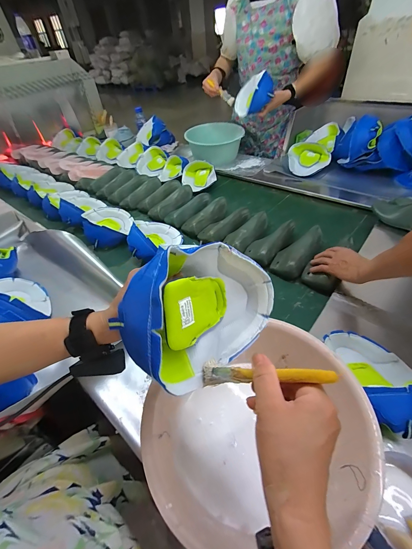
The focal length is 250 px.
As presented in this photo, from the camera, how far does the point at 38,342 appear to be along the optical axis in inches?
12.32

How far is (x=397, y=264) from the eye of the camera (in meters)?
0.46

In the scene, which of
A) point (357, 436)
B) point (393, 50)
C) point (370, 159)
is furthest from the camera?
point (393, 50)

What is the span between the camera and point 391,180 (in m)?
1.07

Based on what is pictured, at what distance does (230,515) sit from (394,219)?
93.6cm

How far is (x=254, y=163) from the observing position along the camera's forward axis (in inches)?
52.81

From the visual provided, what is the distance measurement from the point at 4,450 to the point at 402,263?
2.526 ft

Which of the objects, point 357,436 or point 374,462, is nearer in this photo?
point 374,462

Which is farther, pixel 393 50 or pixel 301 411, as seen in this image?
pixel 393 50

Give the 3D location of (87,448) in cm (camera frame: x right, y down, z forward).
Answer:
(-21.4, 31.4, 45.5)

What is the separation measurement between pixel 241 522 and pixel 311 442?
0.871 ft

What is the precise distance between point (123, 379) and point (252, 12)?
1.54m

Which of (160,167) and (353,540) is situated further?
(160,167)

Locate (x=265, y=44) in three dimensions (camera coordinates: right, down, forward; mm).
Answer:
(262, -1018, 1116)

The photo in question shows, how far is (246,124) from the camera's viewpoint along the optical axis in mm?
1402

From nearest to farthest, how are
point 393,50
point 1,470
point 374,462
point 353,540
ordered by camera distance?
point 353,540, point 374,462, point 1,470, point 393,50

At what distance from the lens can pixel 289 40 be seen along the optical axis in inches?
43.12

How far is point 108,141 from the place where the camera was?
5.399 feet

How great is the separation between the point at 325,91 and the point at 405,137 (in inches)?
20.64

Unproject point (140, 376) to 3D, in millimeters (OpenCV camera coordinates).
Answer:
(-137, 213, 526)

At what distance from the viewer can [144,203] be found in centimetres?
106.8

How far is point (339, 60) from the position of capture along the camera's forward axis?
3.985 ft

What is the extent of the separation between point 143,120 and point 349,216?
4.614 ft
